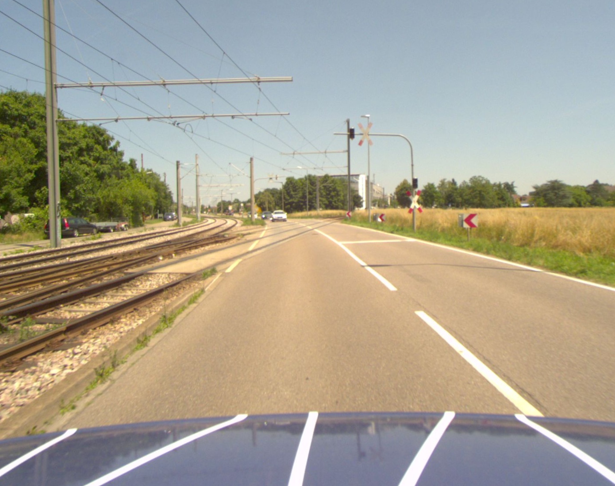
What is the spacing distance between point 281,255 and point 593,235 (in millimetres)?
9150

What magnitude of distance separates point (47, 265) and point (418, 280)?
12.2 metres

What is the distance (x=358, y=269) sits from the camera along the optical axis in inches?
411

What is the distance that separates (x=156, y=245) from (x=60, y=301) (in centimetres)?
1259

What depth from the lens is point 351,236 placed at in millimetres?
21790

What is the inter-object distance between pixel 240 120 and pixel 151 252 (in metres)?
6.93

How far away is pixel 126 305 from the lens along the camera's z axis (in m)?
8.11

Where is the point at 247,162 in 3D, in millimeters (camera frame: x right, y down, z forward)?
(-6850, -9247, 45625)

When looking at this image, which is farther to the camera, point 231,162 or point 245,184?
point 245,184

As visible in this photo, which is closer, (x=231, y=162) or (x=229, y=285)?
(x=229, y=285)

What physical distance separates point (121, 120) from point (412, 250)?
46.5ft

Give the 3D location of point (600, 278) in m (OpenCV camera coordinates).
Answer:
(5.78, 0.68, 7.89)

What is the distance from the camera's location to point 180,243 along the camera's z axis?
21.9 meters

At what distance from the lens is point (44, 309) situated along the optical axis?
706 cm

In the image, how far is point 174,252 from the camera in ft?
52.9

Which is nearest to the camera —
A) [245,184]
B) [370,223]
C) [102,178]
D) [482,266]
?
[482,266]

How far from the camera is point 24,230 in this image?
1064 inches

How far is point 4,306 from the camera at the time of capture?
817 cm

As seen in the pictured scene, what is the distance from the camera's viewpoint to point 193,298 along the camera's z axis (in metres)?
7.35

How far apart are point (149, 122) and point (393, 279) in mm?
14543

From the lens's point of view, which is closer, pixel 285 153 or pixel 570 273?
pixel 570 273

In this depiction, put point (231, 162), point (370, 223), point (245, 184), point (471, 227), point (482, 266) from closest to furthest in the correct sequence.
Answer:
1. point (482, 266)
2. point (471, 227)
3. point (370, 223)
4. point (231, 162)
5. point (245, 184)

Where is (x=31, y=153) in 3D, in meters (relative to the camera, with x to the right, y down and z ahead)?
(-21.87, -7.14, 31.92)
